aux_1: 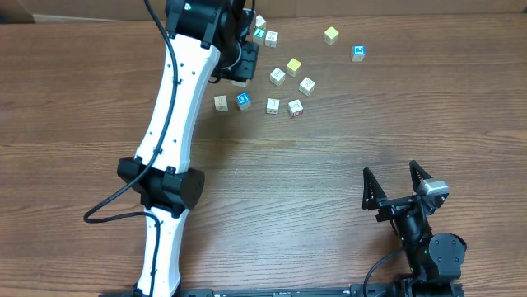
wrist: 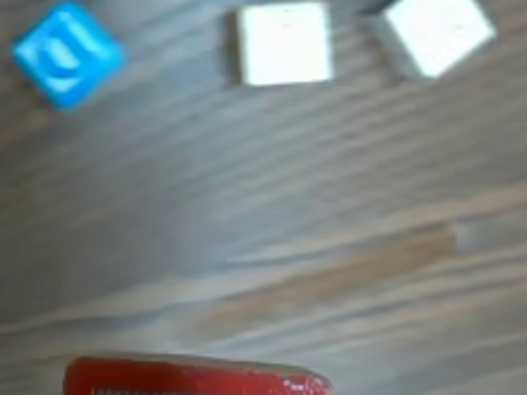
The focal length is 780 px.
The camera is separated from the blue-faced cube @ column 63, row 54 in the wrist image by 10.8 inches.
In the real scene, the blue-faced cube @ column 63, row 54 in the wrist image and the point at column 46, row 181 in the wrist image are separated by 2.4 inches, point to point.
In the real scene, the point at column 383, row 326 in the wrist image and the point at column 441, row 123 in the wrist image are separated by 3.6 inches, point to point.
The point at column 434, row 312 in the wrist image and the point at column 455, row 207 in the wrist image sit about 1.8 inches from each other.
